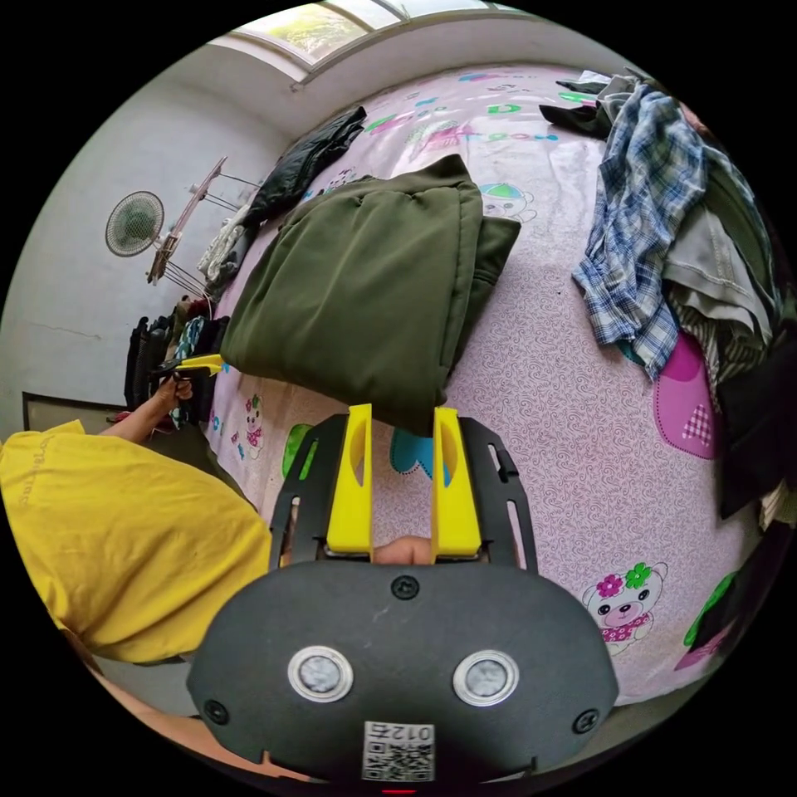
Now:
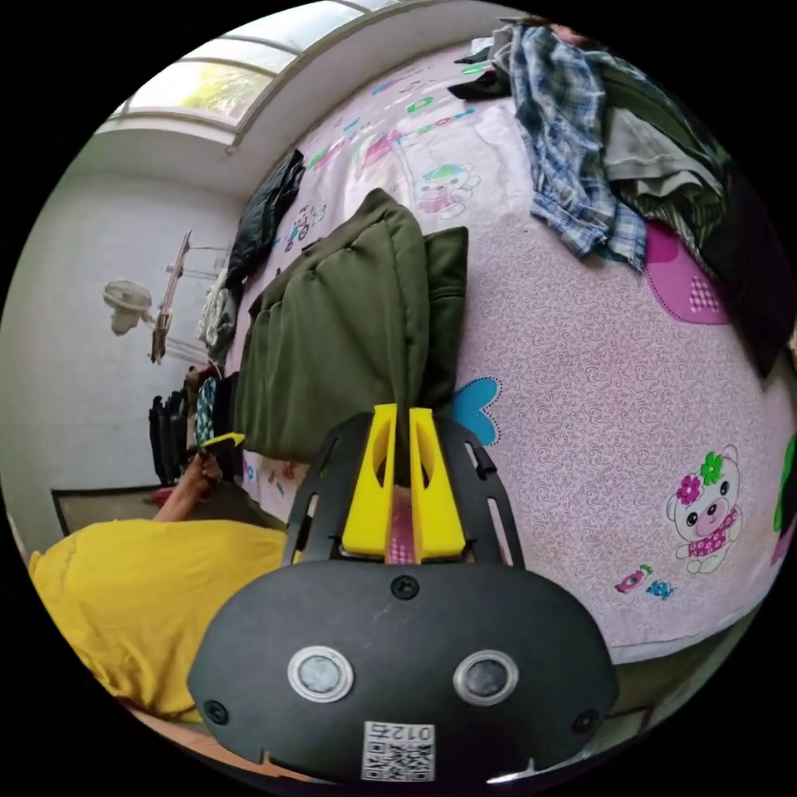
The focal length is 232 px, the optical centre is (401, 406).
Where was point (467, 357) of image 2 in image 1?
[453, 399]
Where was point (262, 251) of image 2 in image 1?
[289, 200]
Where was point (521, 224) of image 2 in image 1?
[557, 284]
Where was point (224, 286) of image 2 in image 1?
[240, 223]
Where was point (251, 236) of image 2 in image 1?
[284, 181]
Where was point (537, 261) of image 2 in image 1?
[557, 330]
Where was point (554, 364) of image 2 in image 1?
[532, 438]
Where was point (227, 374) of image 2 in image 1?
[217, 315]
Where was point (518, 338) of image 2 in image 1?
[508, 400]
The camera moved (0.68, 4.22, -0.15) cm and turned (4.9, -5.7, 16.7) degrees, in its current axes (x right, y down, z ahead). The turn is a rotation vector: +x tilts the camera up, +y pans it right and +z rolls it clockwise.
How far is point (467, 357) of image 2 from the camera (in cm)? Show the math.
Same point in image 1: (453, 399)
Lens distortion: small
With the camera's turn undone = (453, 399) rotated by (-4.9, 5.7, -16.7) degrees = (476, 400)
Disparity in y = 400 − 357 = 43 px
Pixels from centre = 400 − 406 = -6 px
Depth = (focal length × move down − pixels from centre × move ahead) ÷ disparity = (232 × 4.22 − (-6) × (-0.15)) ÷ 43 = (979.04 − 0.9) ÷ 43 = 978.14 ÷ 43 = 22.7 cm
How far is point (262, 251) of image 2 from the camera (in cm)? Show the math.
Same point in image 1: (289, 200)
Lens distortion: too large to triangulate
Estimated depth ≈ 55.2 cm
